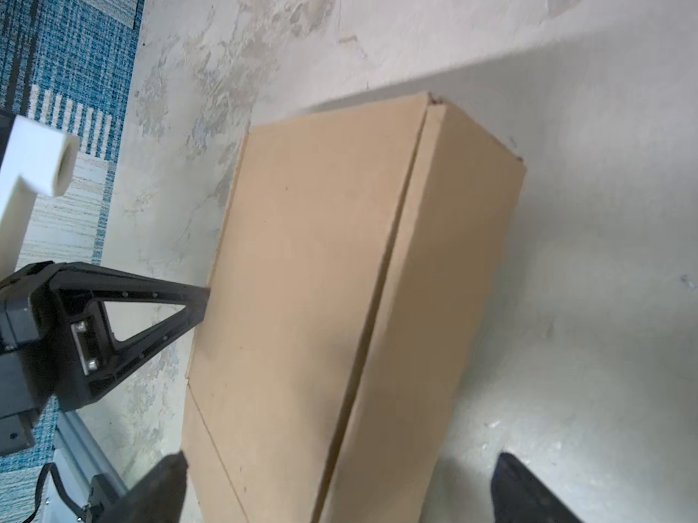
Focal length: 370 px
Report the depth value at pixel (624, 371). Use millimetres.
133 millimetres from the camera.
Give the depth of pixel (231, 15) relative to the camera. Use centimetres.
35.7 centimetres, roughly.
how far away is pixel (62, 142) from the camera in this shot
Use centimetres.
Depth: 17.5 centimetres.
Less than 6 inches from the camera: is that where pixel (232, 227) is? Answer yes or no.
no
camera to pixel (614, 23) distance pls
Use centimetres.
14.9 centimetres or so.
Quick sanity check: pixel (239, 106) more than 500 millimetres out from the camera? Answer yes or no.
no
